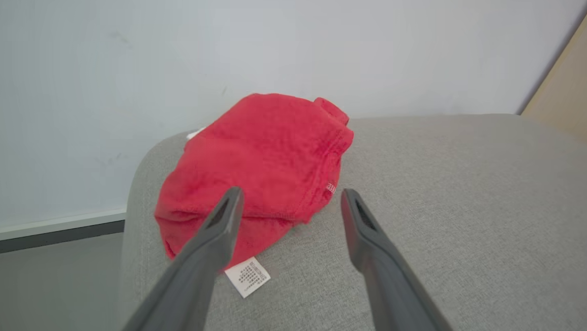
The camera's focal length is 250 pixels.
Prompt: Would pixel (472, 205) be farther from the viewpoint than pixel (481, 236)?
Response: yes

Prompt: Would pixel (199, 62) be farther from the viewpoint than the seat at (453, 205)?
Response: yes

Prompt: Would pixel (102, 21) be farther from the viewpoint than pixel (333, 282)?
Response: yes

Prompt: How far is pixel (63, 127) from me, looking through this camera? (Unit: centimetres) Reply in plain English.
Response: The camera is 42.2 cm from pixel (63, 127).

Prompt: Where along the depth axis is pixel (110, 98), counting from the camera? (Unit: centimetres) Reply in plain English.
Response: 42.7 cm or so.

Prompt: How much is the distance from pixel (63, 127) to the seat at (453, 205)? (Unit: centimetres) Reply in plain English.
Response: I'd say 60.9 cm.

